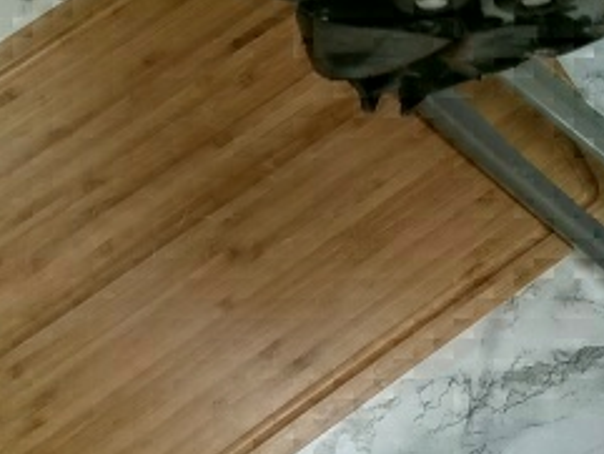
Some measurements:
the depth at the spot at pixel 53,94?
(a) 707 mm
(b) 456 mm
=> b
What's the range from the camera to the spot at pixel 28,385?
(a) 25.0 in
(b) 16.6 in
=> b
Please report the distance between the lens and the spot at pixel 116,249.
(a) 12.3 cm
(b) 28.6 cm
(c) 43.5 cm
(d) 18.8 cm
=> c
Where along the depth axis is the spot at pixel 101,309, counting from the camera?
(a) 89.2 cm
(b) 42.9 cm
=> b
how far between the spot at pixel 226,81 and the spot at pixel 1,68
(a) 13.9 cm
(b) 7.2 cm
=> a
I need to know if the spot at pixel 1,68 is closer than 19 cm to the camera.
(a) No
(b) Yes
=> a
